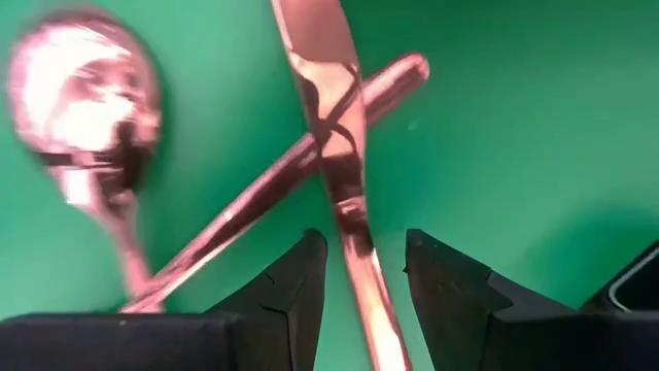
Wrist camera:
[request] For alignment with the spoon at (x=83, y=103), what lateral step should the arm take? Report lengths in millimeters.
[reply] left by 78 mm
